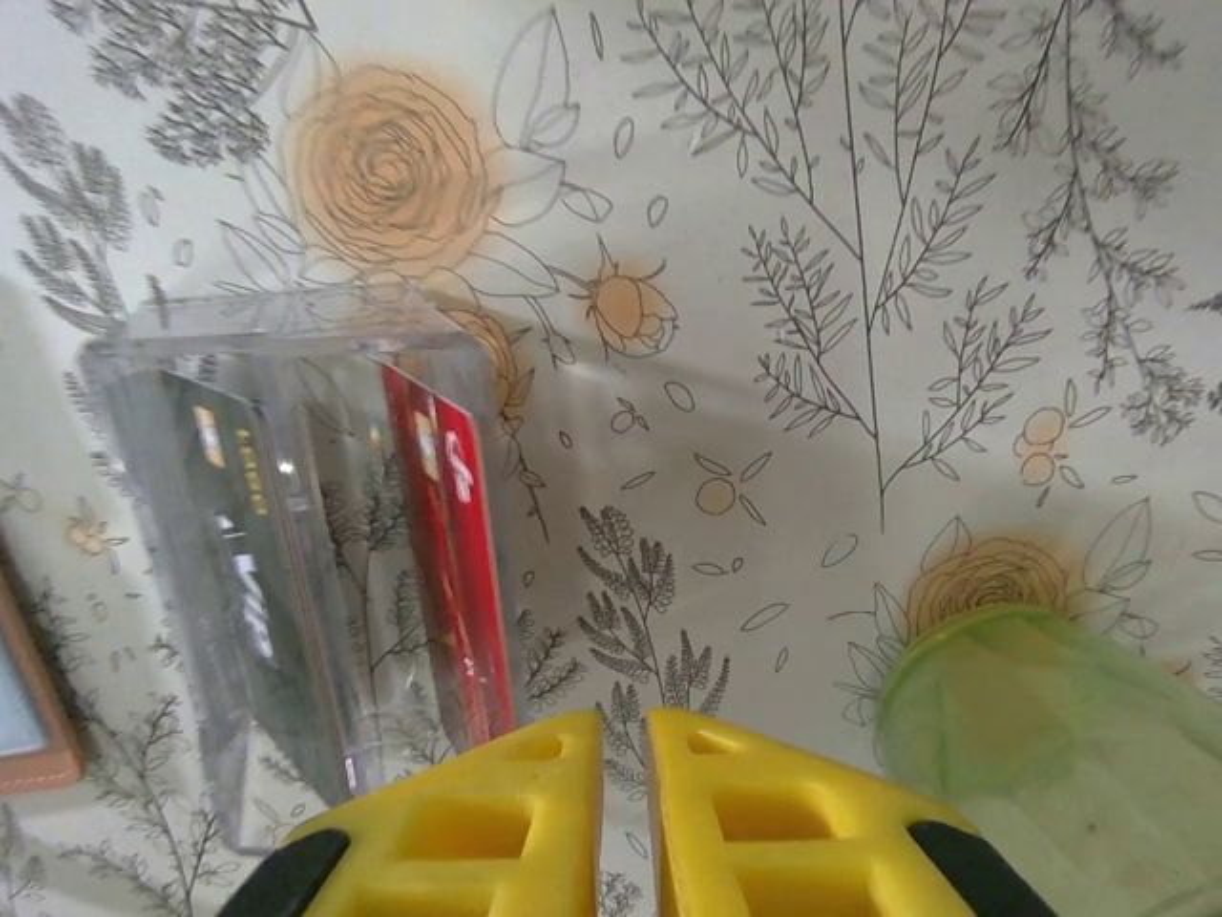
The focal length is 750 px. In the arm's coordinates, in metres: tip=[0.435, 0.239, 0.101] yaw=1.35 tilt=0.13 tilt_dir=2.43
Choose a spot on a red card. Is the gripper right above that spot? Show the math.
Red card: at (449, 556)
Going straight down, the gripper lands at: (597, 495)
Error right in the image ≈ -0.031 m
Error up in the image ≈ -0.004 m
Image right, in the arm's axes = (cos(yaw), sin(yaw)) = (cos(1.35), sin(1.35)) = (0.219, 0.976)
Image up, in the arm's axes = (-sin(yaw), cos(yaw)) = (-0.976, 0.219)
Move = error right × image right + error up × image up = -0.031 × (0.219, 0.976) + (-0.004) × (-0.976, 0.219) = (-0.003, -0.031) m
Target = tip + move = (0.435, 0.239) + (-0.003, -0.031) = (0.432, 0.208) m
Length of the move = √((-0.003)² + (-0.031)²) = 0.031 m
Lined up (within 0.02 m)? 0.031 ≥ 0.02, so no
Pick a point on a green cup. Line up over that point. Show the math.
Green cup: at (1051, 746)
Going straight down, the gripper lands at: (597, 495)
Error right in the image ≈ 0.084 m
Error up in the image ≈ -0.035 m
Image right, in the arm's axes = (cos(yaw), sin(yaw)) = (cos(1.35), sin(1.35)) = (0.219, 0.976)
Image up, in the arm's axes = (-sin(yaw), cos(yaw)) = (-0.976, 0.219)
Move = error right × image right + error up × image up = 0.084 × (0.219, 0.976) + (-0.035) × (-0.976, 0.219) = (0.053, 0.074) m
Target = tip + move = (0.435, 0.239) + (0.053, 0.074) = (0.488, 0.313) m
Length of the move = √(0.053² + 0.074²) = 0.091 m
Lined up before the move (within 0.02 m)? 0.091 ≥ 0.02, so no
